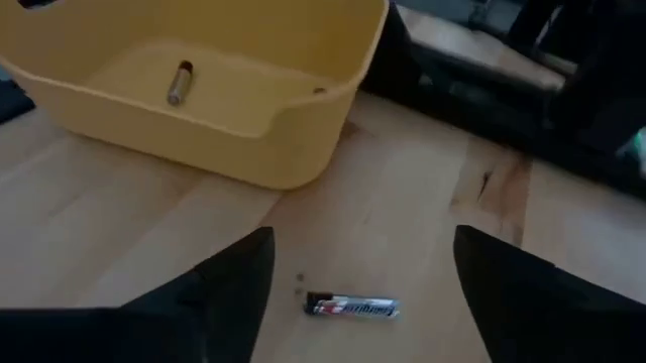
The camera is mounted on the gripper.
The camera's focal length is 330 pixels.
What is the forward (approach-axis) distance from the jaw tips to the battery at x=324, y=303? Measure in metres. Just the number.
0.029
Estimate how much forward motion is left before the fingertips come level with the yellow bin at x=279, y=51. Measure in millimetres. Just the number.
186
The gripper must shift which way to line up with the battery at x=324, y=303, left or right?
left
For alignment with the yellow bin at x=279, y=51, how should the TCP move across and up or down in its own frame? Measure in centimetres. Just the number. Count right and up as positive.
-4.8, 6.2
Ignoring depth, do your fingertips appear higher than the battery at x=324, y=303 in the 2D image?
yes
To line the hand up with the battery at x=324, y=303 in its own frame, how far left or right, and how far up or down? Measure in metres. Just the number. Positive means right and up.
-0.011, -0.051
